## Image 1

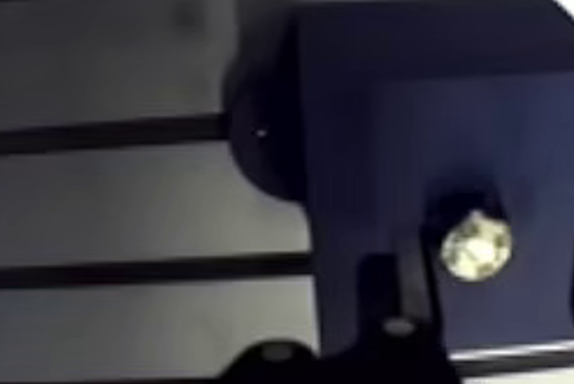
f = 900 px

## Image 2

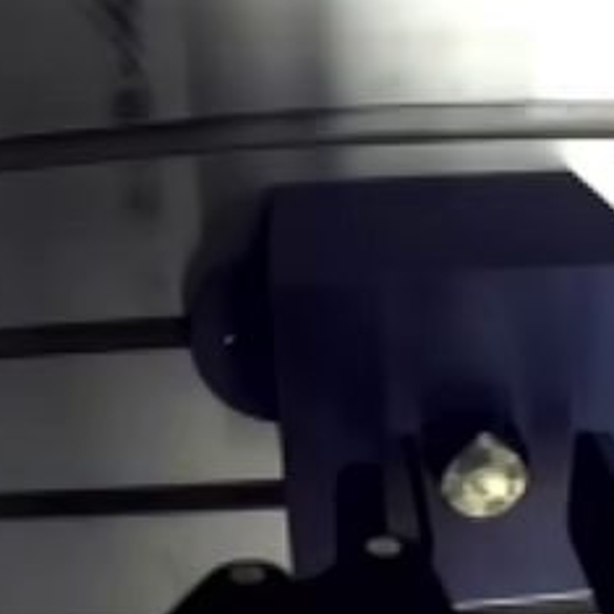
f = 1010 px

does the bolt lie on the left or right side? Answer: right
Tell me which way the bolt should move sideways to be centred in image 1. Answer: left
